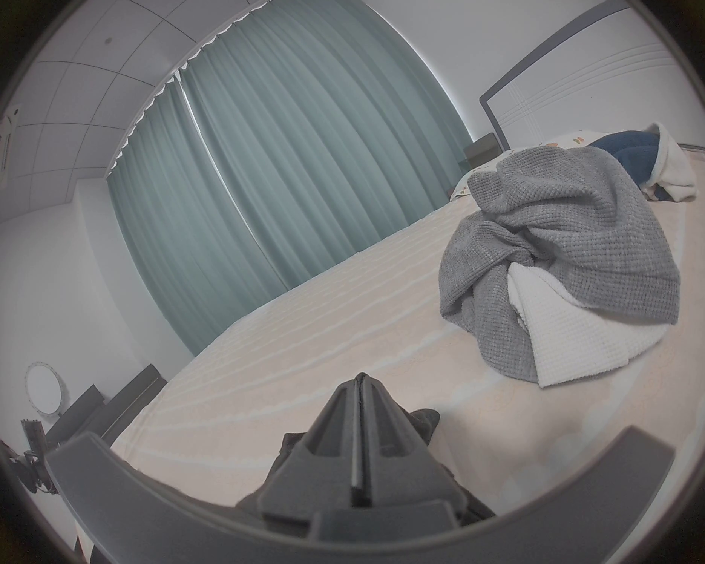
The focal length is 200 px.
How far away from the viewer does the spot at pixel 443,236 sit?
a) 24.5 centimeters b) 34.4 centimeters c) 48.2 centimeters
c
Can you tell how far the spot at pixel 318,282 is from the camera?
a) 51.6 centimeters b) 85.8 centimeters
b
distance the spot at pixel 478,362 and the spot at pixel 377,227
a) 121.2 centimeters b) 212.5 centimeters
a
Can you tell me which is farther away, the spot at pixel 235,429 or the spot at pixel 478,362?
a) the spot at pixel 235,429 b) the spot at pixel 478,362
a
Camera distance of the spot at pixel 190,293?
a) 81.1 centimeters b) 158.2 centimeters
b
